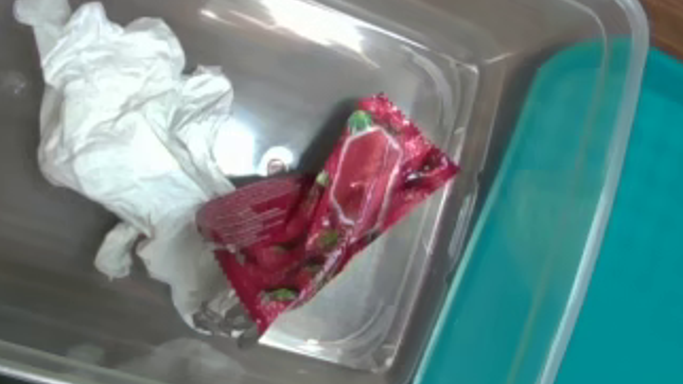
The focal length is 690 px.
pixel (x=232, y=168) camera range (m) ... 0.306
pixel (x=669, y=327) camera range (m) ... 0.390
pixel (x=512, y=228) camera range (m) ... 0.328
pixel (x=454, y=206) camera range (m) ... 0.346
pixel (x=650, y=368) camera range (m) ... 0.387
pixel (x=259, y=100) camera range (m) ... 0.317
